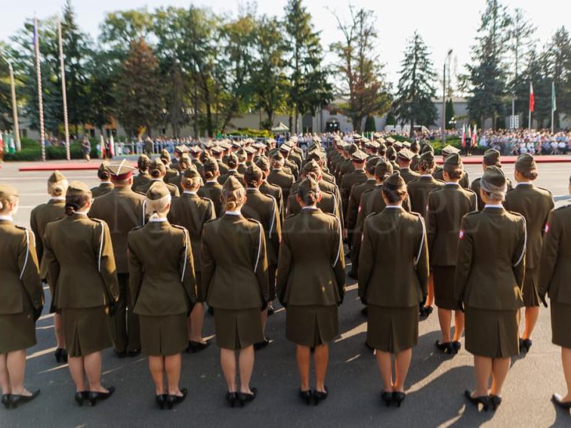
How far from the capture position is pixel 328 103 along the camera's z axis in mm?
57074

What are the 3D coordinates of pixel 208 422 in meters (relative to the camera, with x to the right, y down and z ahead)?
(-0.67, 1.81, 4.13)

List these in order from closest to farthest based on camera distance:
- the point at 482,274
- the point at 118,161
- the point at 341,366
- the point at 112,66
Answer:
the point at 482,274 → the point at 341,366 → the point at 118,161 → the point at 112,66

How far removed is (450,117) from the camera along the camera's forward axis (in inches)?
2536

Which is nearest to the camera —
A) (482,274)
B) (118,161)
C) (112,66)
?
(482,274)

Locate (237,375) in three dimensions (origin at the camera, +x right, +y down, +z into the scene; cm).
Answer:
(-51, 170, 501)

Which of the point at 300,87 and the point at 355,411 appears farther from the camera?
the point at 300,87

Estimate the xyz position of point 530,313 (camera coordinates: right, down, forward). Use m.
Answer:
(2.74, 1.11, 5.25)

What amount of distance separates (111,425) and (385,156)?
7.34 m

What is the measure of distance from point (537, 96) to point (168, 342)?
6393cm

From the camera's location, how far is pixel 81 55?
2068 inches

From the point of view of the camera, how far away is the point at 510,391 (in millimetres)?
4502

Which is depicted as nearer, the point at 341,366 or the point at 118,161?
the point at 341,366

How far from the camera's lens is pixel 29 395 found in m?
4.53

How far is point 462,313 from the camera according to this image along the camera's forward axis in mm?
5399

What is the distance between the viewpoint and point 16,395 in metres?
4.45

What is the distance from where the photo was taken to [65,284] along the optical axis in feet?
14.0

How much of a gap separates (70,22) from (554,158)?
165 ft

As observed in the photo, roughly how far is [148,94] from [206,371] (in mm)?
50969

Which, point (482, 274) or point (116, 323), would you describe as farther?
point (116, 323)

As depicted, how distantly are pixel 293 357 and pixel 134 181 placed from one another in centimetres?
401

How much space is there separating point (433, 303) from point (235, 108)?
55.4m

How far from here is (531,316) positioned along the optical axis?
527cm
